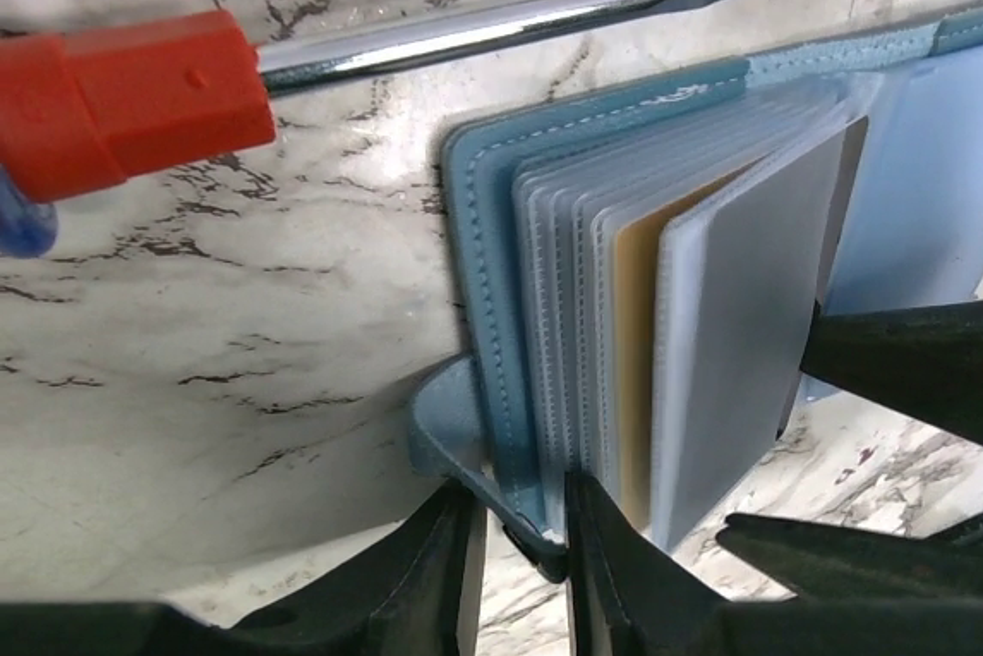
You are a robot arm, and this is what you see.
How far is the card holder at (x=486, y=155) from where the fingertips are? Answer in a sentence.
Distance is 74 millimetres.
